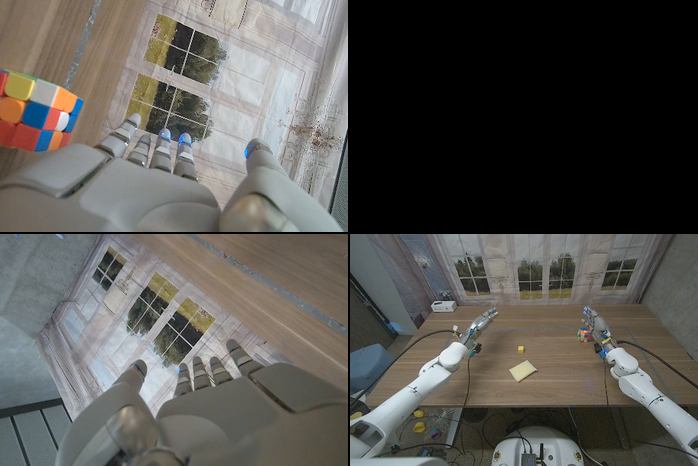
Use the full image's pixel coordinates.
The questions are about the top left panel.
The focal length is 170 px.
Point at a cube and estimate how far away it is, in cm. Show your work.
Position in the image: (20, 109)
Opposite edges: (7, 120), (13, 99)
Apparent span = √((13 − 7)² + (120 − 99)²) = 22 px
True span ≈ 1.7 cm
Depth = focal length × true span / apparent span = 170 × 1.7 / 22 = 13.1 cm
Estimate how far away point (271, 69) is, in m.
0.598
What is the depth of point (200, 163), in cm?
55.6
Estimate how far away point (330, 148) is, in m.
0.632
